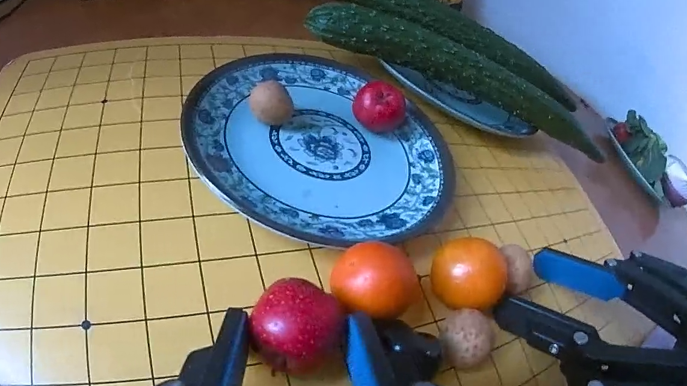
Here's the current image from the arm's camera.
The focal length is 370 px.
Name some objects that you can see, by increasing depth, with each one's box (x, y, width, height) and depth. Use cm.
orange fruit: [330, 242, 91, 77], 12.2 cm
orange fruit: [430, 237, 78, 73], 13.8 cm
blue and white plate: [181, 54, 273, 193], 18.0 cm
green cucumber: [304, 2, 300, 160], 21.9 cm
blue and white plate: [381, 61, 156, 77], 26.5 cm

